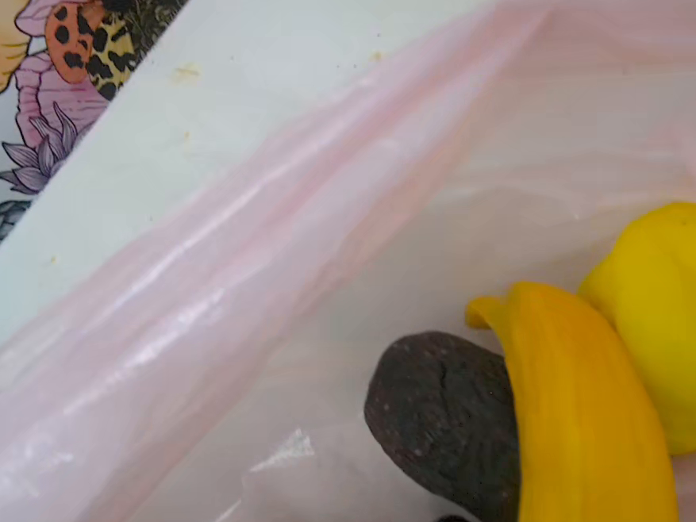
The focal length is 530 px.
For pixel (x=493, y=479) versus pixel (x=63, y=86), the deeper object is pixel (x=63, y=86).
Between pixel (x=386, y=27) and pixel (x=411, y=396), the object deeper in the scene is pixel (x=386, y=27).
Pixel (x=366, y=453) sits 218 mm from the camera.
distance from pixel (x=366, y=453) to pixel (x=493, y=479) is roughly 70 mm
